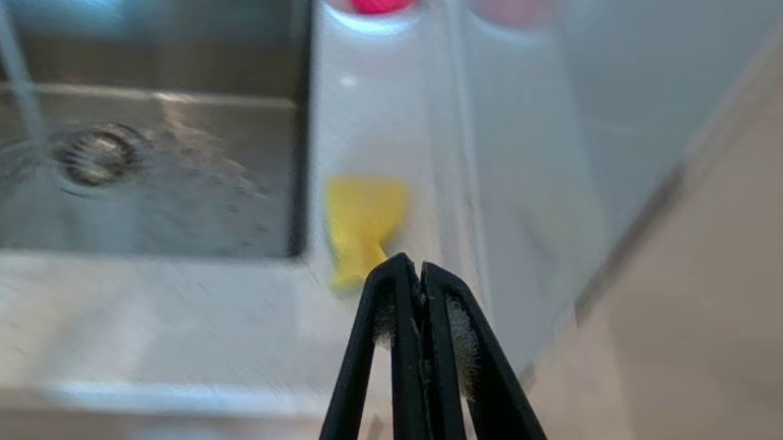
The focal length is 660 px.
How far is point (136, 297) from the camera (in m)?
0.47
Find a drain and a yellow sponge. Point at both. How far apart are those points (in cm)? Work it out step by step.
Drain: at (96, 156), depth ≈ 79.4 cm
Yellow sponge: at (363, 199), depth ≈ 50.6 cm
Offset in the image plane ≈ 33.9 cm
Depth offset = 79.4 - 50.6 = 28.8 cm
Straight-line distance = √(offset in the image plane² + depth offset²) = √(33.9² + 28.8²) = 44.5 cm
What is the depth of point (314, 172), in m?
0.54
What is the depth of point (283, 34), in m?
0.76
